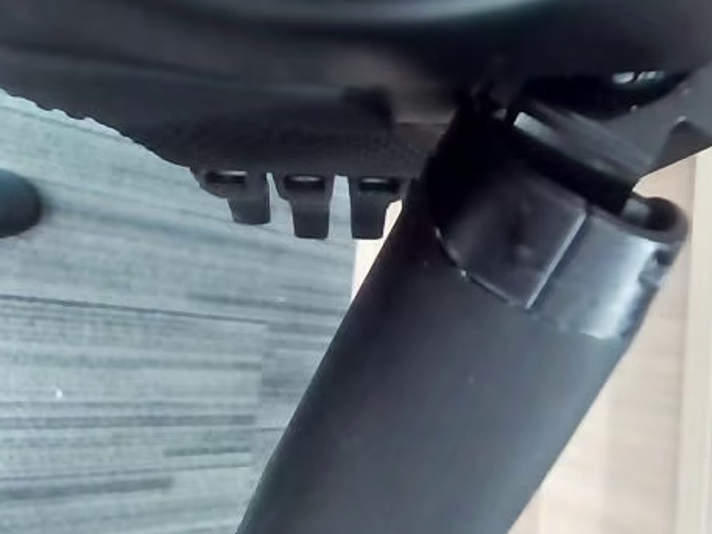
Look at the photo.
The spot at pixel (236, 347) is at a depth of 0.602 m.
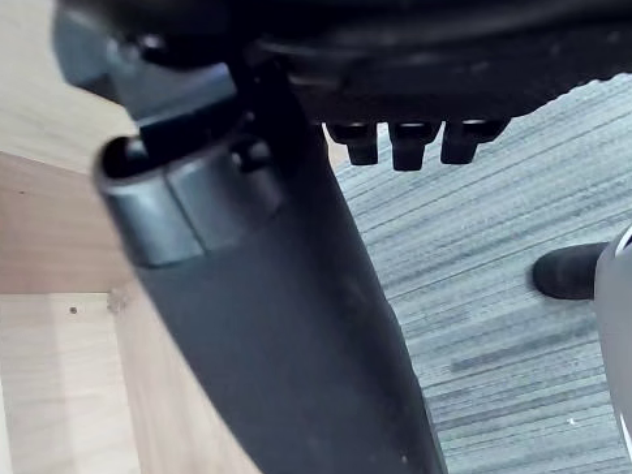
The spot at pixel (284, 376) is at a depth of 0.062 m.
